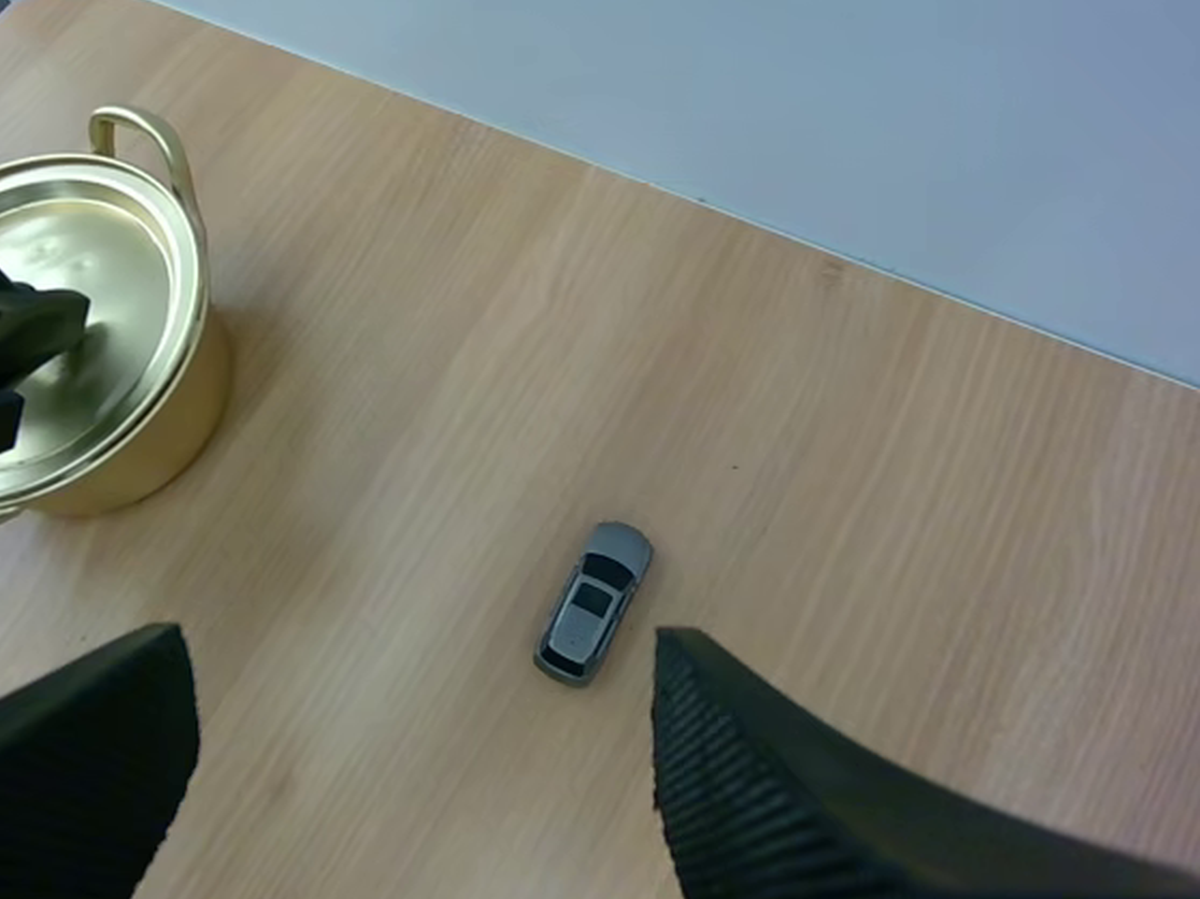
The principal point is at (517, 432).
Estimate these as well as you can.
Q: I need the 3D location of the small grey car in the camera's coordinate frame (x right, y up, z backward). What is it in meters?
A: [0.038, -0.052, -0.331]
